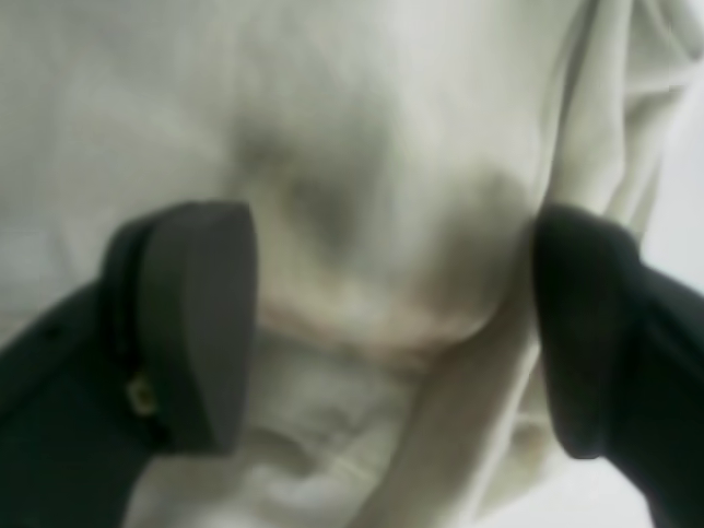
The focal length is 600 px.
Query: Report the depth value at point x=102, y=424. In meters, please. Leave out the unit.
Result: 0.082
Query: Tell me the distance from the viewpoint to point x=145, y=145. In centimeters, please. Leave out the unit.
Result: 15.0
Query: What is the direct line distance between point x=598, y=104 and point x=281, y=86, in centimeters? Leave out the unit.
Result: 7.0
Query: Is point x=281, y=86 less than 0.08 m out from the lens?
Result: No.
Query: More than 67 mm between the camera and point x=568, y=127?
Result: Yes.
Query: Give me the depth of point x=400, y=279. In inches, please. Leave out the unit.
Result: 5.0
